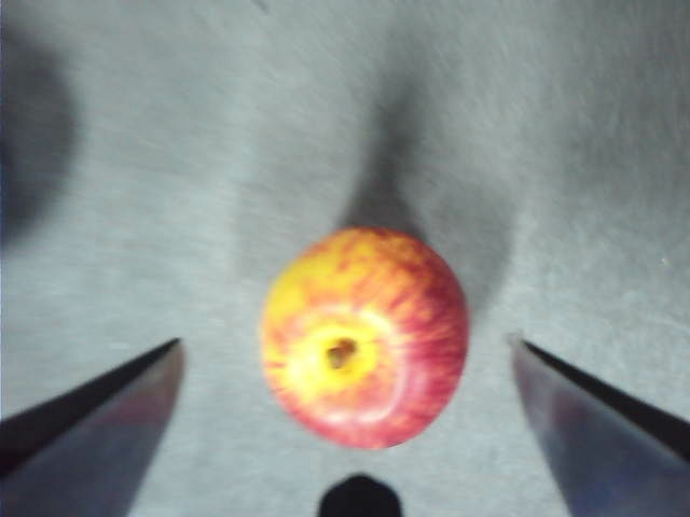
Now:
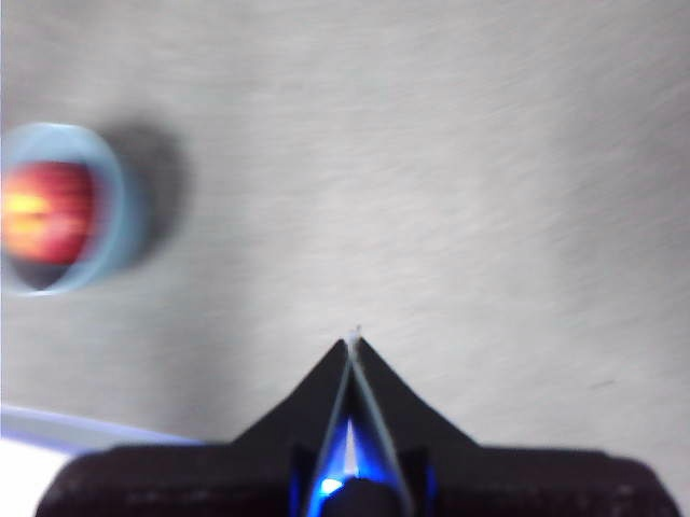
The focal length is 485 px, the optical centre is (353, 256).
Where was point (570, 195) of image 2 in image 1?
[665, 266]
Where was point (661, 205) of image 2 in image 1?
out of view
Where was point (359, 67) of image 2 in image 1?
out of view
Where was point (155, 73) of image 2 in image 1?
out of view
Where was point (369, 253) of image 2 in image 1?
hidden
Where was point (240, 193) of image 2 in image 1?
[166, 177]
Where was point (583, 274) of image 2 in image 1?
[657, 376]
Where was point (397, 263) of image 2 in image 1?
hidden
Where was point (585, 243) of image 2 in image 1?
[670, 337]
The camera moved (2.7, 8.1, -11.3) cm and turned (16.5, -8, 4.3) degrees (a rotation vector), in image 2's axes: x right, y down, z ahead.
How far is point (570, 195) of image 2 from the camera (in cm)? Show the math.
Match in image 1: (665, 266)
Lens distortion: small
With the camera's turn undone = (665, 266) rotated by (-16.5, 8, -4.3) degrees = (794, 389)
Shift in x = 794 - 570 = 224 px
Pixels from centre = 794 - 353 = 441 px
Depth = (focal length * move right - pixels from centre * move ahead) / shift = (485 * 2.7 - 441 * (-11.3)) / 224 = (1309.5 - (-4983.3)) / 224 = 6292.8 / 224 = 28.1 cm
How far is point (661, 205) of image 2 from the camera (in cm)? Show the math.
Match in image 1: out of view, so can't triangulate
Depth by eye ≈ 26.5 cm
